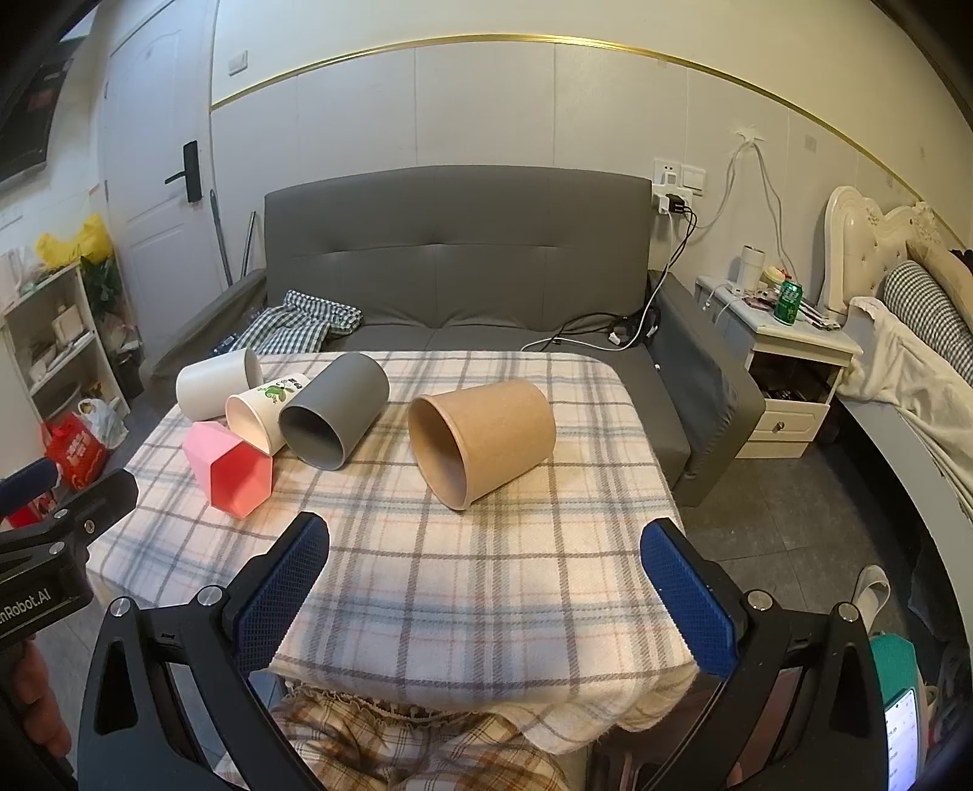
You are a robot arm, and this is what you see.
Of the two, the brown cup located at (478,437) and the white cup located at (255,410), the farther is the white cup.
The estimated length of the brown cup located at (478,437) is 11.8 centimetres.
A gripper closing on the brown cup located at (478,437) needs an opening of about 7.5 centimetres.
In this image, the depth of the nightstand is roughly 89.1 centimetres.
